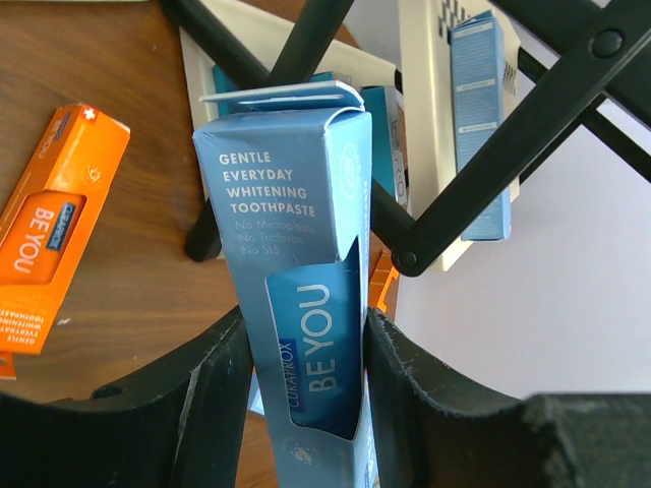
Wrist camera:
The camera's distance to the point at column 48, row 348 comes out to two hundred seventy-one millimetres.
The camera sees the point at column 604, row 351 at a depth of six hundred ninety-two millimetres.
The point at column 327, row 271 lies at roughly one hundred nine millimetres from the camera.
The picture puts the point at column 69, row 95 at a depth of two hundred seventy-seven millimetres.
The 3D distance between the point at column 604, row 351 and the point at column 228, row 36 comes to seven hundred sixty-five millimetres.
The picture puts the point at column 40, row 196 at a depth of two hundred forty-three millimetres.
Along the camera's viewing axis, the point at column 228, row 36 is three hundred fourteen millimetres out.
